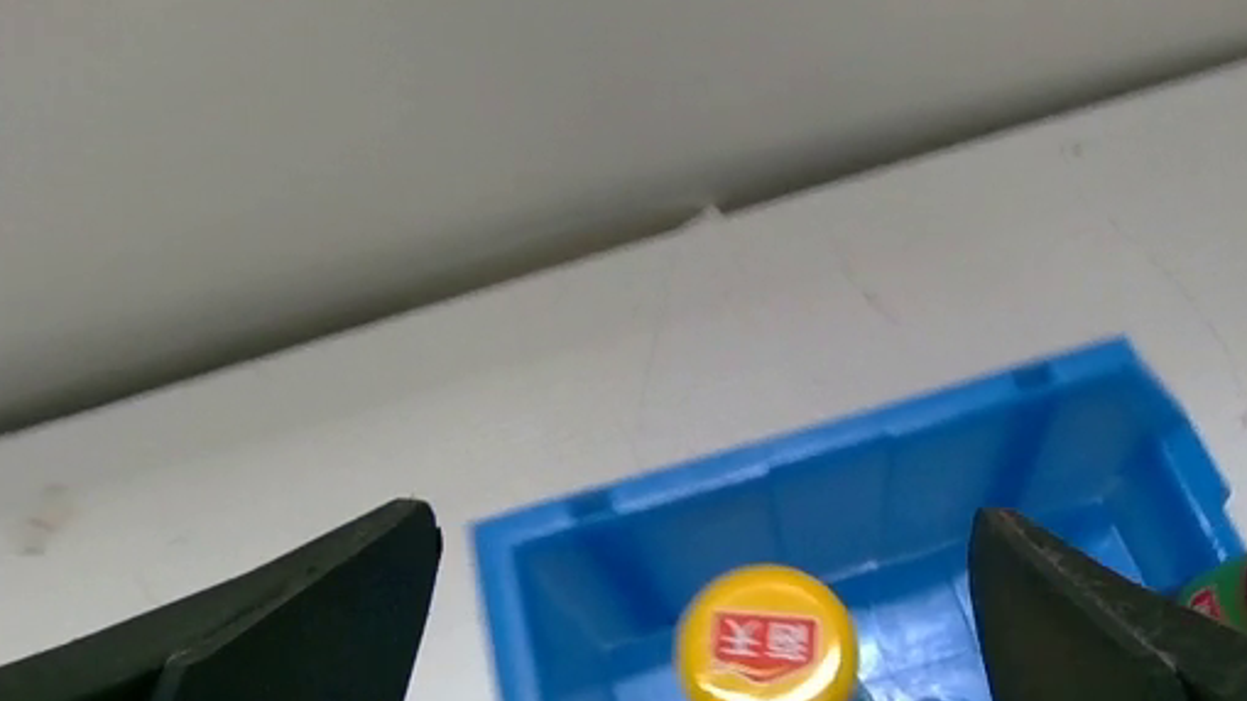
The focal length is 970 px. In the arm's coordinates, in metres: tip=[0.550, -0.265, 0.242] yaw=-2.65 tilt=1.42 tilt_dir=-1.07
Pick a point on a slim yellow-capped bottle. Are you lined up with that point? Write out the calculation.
Slim yellow-capped bottle: at (768, 655)
Spot straight below the gripper: (713, 601)
Gap right in the picture ≈ 0.009 m
Gap up in the picture ≈ -0.011 m
Picture right, in the arm's axes = (cos(yaw), sin(yaw)) = (cos(-2.65), sin(-2.65)) = (-0.882, -0.472)
Picture up, in the arm's axes = (-sin(yaw), cos(yaw)) = (0.472, -0.882)
Move = gap right × picture right + gap up × picture up = 0.009 × (-0.882, -0.472) + (-0.011) × (0.472, -0.882) = (-0.013, 0.005) m
Goal = tip + move = (0.550, -0.265) + (-0.013, 0.005) = (0.537, -0.260) m
Distance to move = √((-0.013)² + 0.005²) = 0.014 m
Lined up (within 0.02 m)? 0.014 < 0.02, so yes
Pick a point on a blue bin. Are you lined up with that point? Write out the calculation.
Blue bin: at (797, 471)
Spot straight below the gripper: (713, 601)
Gap right in the picture ≈ 0.017 m
Gap up in the picture ≈ 0.072 m
Picture right, in the arm's axes = (cos(yaw), sin(yaw)) = (cos(-2.65), sin(-2.65)) = (-0.882, -0.472)
Picture up, in the arm's axes = (-sin(yaw), cos(yaw)) = (0.472, -0.882)
Move = gap right × picture right + gap up × picture up = 0.017 × (-0.882, -0.472) + 0.072 × (0.472, -0.882) = (0.019, -0.072) m
Goal = tip + move = (0.550, -0.265) + (0.019, -0.072) = (0.569, -0.337) m
Distance to move = √(0.019² + (-0.072)²) = 0.074 m
Lined up (within 0.02 m)? 0.074 ≥ 0.02, so no
